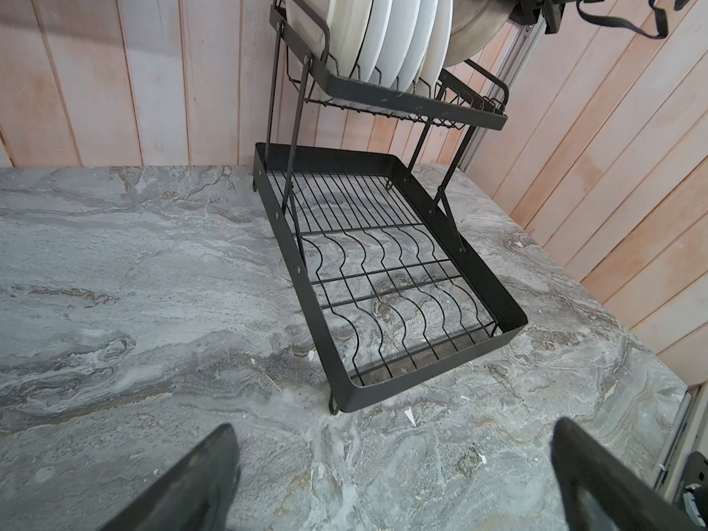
### Starting from the dish rack at (408, 306), which way in the image do you go to reach the plate at (392, 51): up or down?
1) up 2) down
1

### The plate at (392, 51) is the target. Does the dish rack at (408, 306) need to go farther from the camera or closer to it to reach it? Pick one.
1) closer 2) farther
1

### Keeping the gripper fixed, which way in the image must the dish rack at (408, 306) be moved to line up with it: left or right?
1) left 2) right
1

